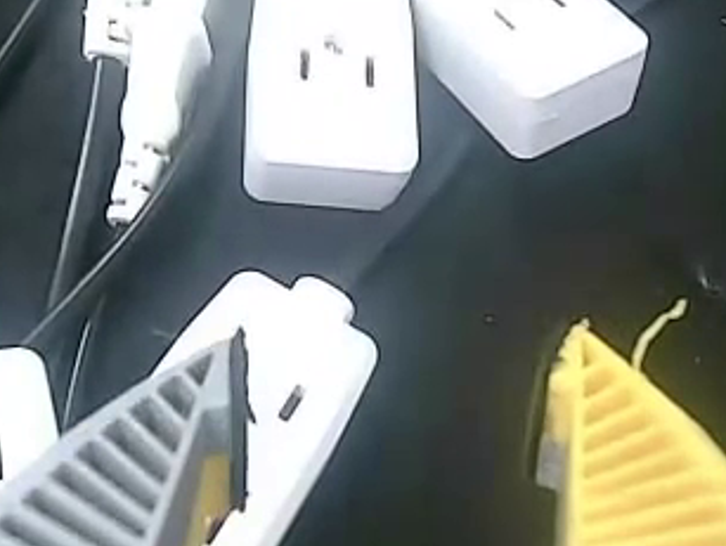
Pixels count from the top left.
Query: what depth is point x=514, y=327 at
Result: Around 0.203 m.
Query: distance camera point x=13, y=105
Result: Around 0.205 m.
Query: Point x=445, y=398 or point x=119, y=530: which one is nearer the camera?
Result: Point x=119, y=530.
Query: Is the separation between point x=500, y=124 and the camera under 0.33 m? Return a boolean.
Result: True
Query: Guess how far point x=240, y=95 is from the lens.
Result: Around 0.210 m.
